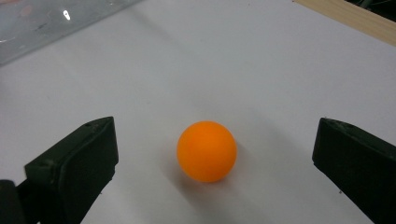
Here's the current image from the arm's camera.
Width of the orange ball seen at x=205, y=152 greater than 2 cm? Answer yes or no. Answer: Yes.
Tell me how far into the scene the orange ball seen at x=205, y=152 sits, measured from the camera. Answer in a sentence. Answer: Relative to the camera, the orange ball seen at x=205, y=152 sits at a depth of 11.8 cm.
